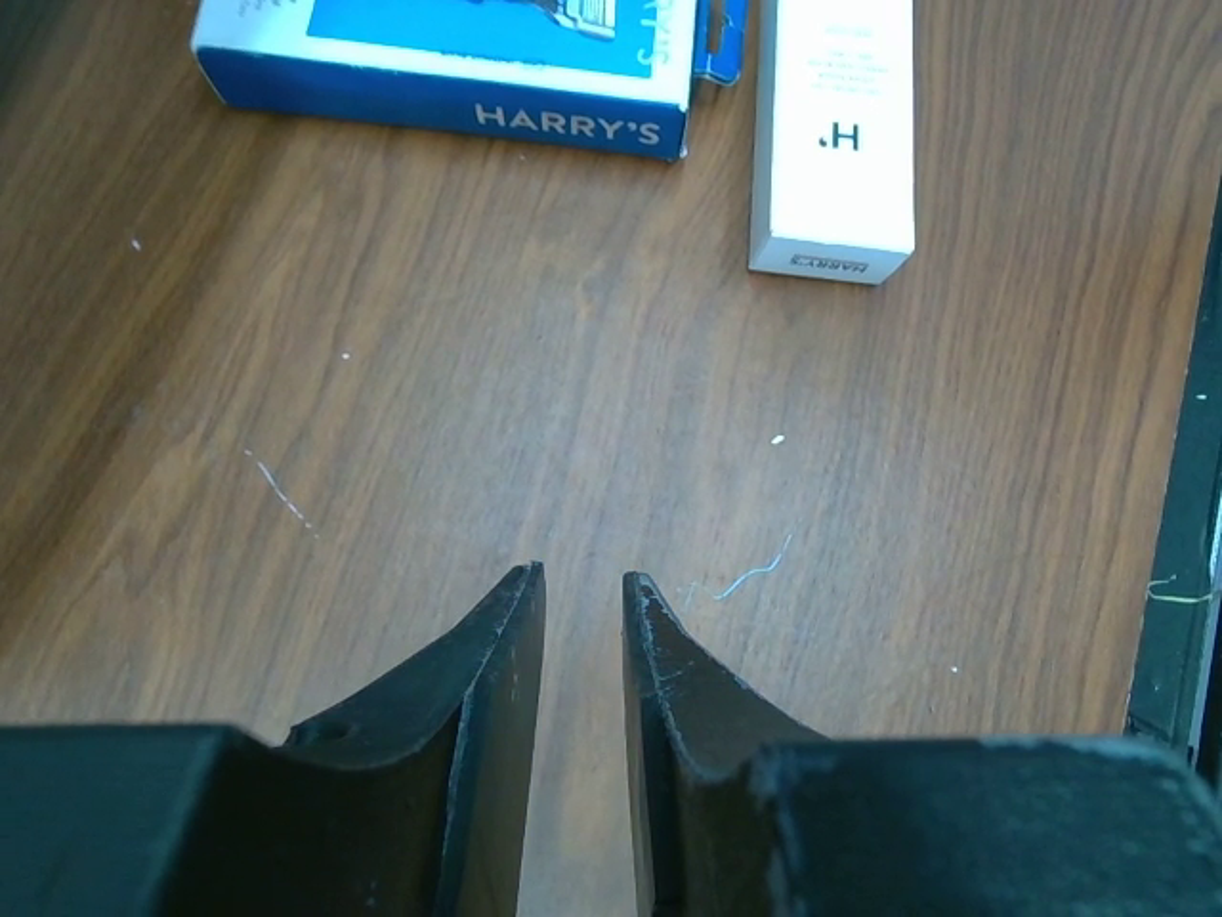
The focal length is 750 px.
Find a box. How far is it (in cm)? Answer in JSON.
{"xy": [833, 214], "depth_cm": 28.2}
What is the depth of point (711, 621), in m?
0.284
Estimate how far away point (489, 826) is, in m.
0.090
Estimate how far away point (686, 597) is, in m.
0.285
